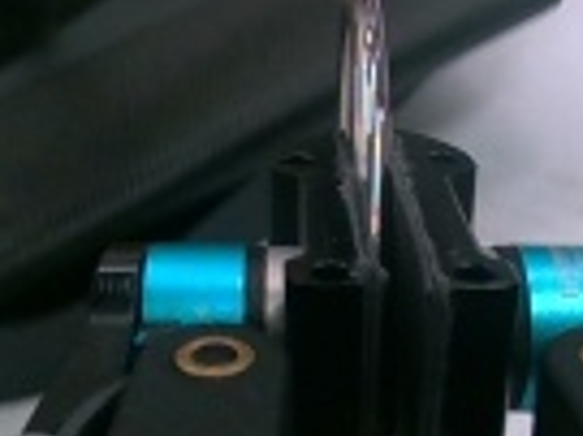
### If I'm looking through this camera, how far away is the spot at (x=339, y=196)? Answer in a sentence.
The spot at (x=339, y=196) has a depth from the camera of 10.1 cm.

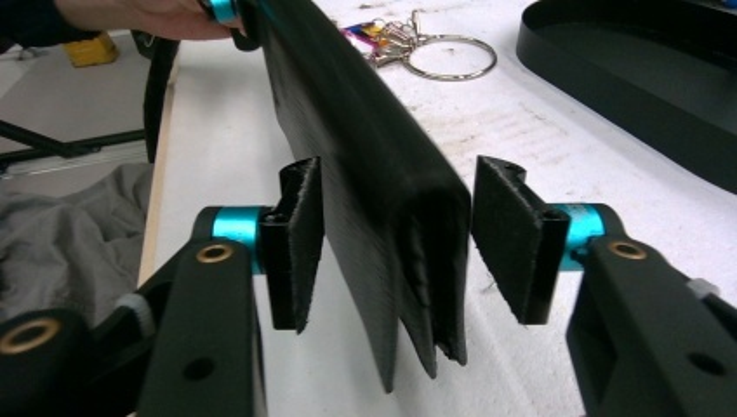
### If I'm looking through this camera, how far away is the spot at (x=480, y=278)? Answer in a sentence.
The spot at (x=480, y=278) has a depth from the camera of 17.8 cm.

